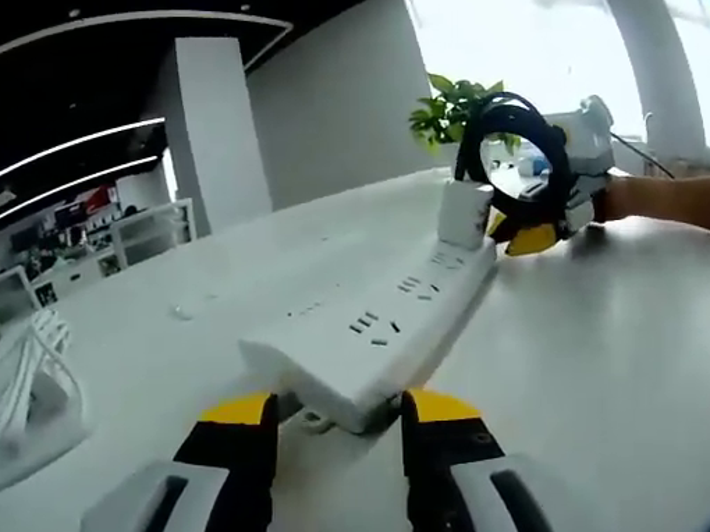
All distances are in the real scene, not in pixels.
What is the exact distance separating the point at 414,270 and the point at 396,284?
0.071ft

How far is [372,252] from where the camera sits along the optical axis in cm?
33.5

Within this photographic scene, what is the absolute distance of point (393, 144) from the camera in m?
2.432

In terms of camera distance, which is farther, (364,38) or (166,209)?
(364,38)

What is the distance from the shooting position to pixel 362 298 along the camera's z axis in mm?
164

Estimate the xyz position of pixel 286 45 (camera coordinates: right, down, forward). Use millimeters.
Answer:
(-720, -2461, 2541)

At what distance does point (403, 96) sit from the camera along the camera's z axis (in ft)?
7.215

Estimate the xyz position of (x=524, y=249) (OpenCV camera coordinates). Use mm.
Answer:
(148, -13, 227)

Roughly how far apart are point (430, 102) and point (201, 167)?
202.7cm

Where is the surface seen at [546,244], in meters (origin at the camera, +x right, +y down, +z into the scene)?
(0.165, -0.017, 0.213)

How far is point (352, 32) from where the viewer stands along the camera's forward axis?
2.133 m

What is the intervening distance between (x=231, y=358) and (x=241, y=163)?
2601 mm

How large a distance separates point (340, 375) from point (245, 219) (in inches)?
103.21

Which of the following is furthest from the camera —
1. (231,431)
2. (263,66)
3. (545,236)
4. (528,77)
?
(263,66)

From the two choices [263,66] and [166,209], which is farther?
[263,66]

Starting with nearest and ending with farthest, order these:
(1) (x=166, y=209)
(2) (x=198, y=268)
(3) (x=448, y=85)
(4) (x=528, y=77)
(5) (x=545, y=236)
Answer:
(5) (x=545, y=236)
(2) (x=198, y=268)
(3) (x=448, y=85)
(1) (x=166, y=209)
(4) (x=528, y=77)

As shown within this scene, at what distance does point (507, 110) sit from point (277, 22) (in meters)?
3.136

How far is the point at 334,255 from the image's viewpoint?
0.353 metres

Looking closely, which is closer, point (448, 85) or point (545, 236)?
point (545, 236)

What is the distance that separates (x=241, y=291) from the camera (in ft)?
0.958

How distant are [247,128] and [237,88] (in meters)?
0.432

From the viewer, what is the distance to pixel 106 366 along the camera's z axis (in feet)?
0.567

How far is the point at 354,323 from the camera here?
0.144m
